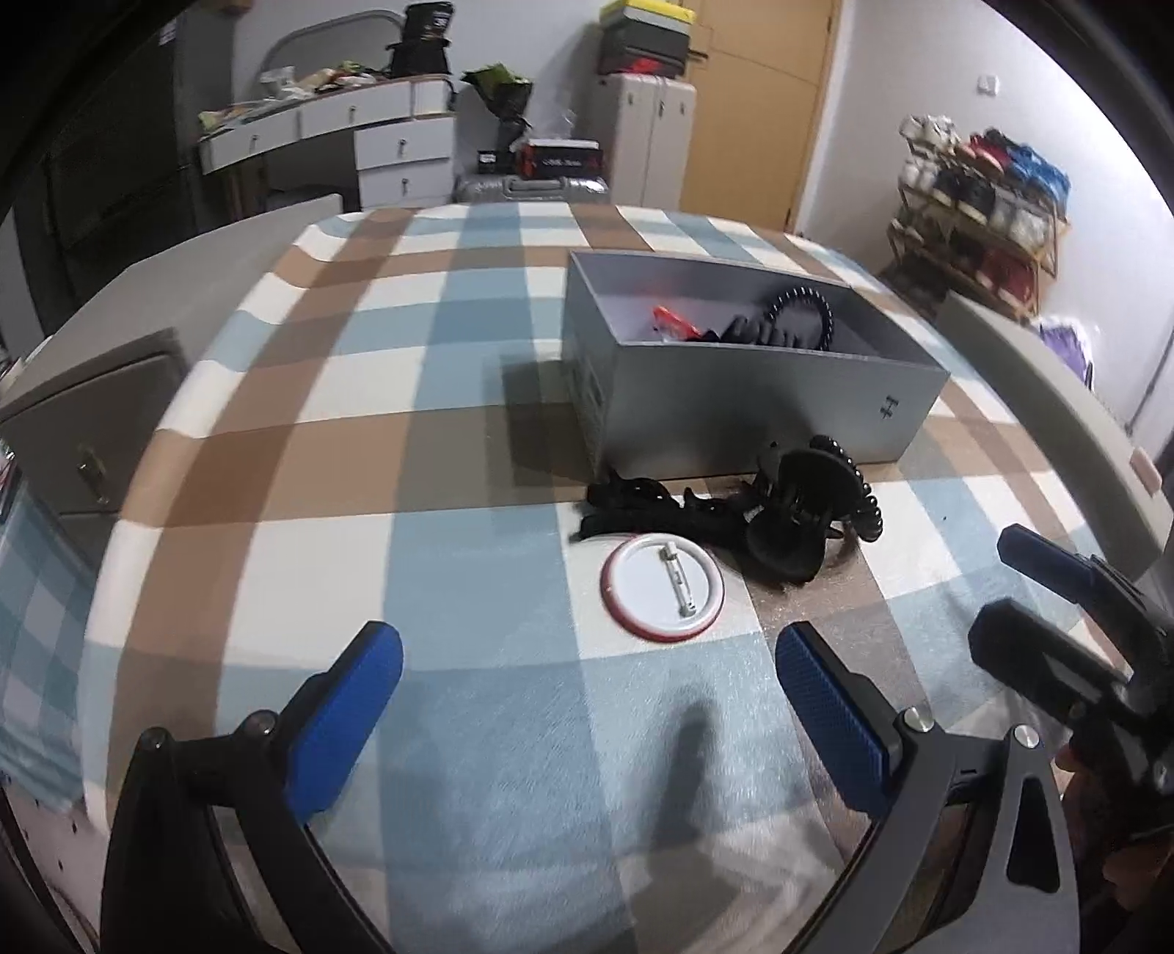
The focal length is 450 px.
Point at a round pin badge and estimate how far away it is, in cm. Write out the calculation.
Location: (662, 585)
Opposite edges: (599, 588), (724, 588)
Size in the image = 724 - 599 = 125 px
Real size: about 4.4 cm
Distance = focal length * real size / size in the image = 450 * 4.4 / 125 = 15.8 cm
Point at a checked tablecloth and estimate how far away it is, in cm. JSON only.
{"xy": [456, 411], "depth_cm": 20.5}
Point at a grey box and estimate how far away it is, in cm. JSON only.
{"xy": [742, 411], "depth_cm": 16.3}
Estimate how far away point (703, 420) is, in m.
0.164
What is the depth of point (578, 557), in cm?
15.9
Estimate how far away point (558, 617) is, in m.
0.143
